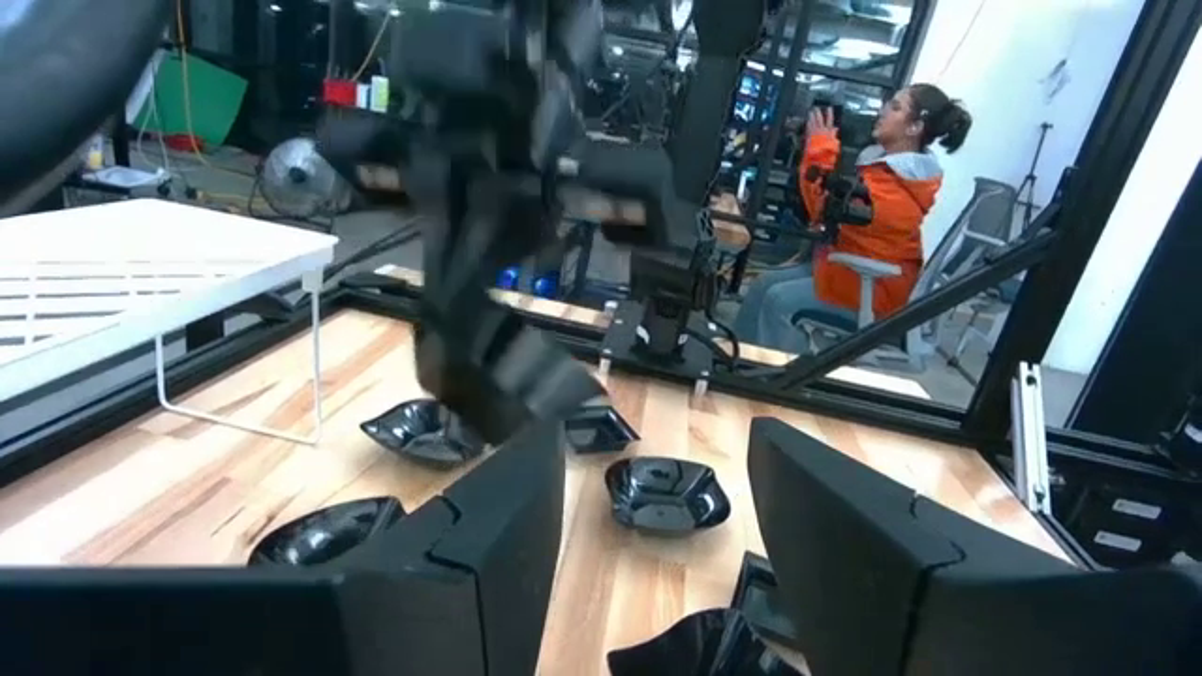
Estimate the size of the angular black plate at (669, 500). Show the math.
Actual size ≈ 8.3 cm
Edge pixels: (611, 495), (725, 495)
Apparent size = 725 − 611 = 114 px
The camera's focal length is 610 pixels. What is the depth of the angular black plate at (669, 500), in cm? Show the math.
Distance from the camera = focal length × actual size / apparent size = 610 × 8.3 / 114 = 44.4 cm
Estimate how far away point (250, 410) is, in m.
0.471
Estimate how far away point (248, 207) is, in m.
3.606
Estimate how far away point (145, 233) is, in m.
0.354
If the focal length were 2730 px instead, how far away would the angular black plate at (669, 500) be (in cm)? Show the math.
Distance from the camera = focal length × actual size / apparent size = 2730 × 8.3 / 114 = 198.8 cm
